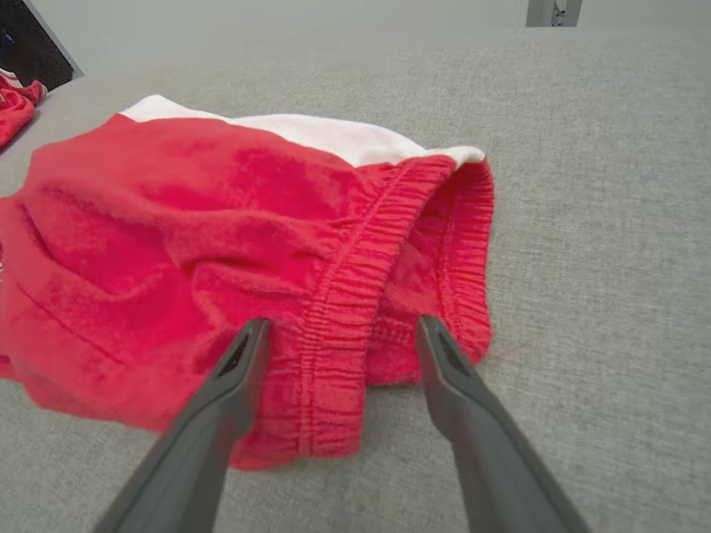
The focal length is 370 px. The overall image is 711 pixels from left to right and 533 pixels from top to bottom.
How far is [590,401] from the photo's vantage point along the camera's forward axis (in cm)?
10.7

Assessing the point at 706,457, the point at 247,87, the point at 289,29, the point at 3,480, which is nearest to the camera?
the point at 706,457

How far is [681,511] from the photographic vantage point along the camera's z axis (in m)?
0.088

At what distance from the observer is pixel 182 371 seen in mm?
108

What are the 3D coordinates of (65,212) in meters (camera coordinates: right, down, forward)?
(-0.108, -0.020, 0.130)

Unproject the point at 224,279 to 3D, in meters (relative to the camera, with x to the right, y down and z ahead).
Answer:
(-0.041, 0.004, 0.112)

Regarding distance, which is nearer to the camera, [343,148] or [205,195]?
[205,195]

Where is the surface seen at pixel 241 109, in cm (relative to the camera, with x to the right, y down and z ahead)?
(-8.2, -11.1, 26.3)

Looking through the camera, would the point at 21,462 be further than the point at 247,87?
No

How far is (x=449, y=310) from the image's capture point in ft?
0.408

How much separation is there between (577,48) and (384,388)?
25.1cm

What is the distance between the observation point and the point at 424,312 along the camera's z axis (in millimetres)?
120

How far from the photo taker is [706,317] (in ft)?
0.380

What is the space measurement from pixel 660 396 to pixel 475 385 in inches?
2.70

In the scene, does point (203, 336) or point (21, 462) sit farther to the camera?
point (21, 462)

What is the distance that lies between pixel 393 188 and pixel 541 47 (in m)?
0.205

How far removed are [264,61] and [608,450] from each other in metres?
0.360

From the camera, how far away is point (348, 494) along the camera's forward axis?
0.105 m

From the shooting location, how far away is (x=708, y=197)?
0.472 ft

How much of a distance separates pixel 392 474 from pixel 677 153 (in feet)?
0.583

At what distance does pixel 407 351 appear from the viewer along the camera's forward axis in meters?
0.117

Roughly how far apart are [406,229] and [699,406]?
9.8cm

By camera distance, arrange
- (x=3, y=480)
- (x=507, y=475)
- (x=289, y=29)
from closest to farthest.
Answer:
1. (x=507, y=475)
2. (x=3, y=480)
3. (x=289, y=29)
